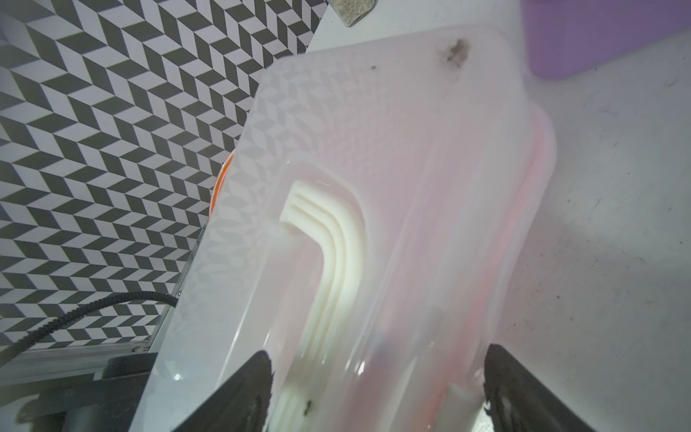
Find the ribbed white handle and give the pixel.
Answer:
[328, 262]

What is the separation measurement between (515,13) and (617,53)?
0.07m

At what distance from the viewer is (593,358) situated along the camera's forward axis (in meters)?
0.12

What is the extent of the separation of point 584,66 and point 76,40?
0.52 m

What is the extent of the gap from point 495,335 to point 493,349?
75mm

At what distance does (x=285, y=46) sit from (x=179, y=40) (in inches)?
6.58

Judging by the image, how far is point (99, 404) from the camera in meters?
0.18

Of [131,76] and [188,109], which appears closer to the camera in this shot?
[131,76]

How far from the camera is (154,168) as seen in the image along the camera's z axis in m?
0.40

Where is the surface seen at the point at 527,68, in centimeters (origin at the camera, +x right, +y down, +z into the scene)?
(12.6, -10.1, 17.3)

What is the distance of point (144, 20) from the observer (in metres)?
0.32

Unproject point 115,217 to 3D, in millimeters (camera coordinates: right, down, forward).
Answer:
(-392, -3, 402)

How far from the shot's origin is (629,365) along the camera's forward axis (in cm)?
11.7

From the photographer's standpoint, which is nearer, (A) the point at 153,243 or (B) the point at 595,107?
(B) the point at 595,107

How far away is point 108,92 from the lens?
0.33 meters

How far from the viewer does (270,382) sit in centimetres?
9.5

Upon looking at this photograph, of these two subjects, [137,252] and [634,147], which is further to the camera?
[137,252]

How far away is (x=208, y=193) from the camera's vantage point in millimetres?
473
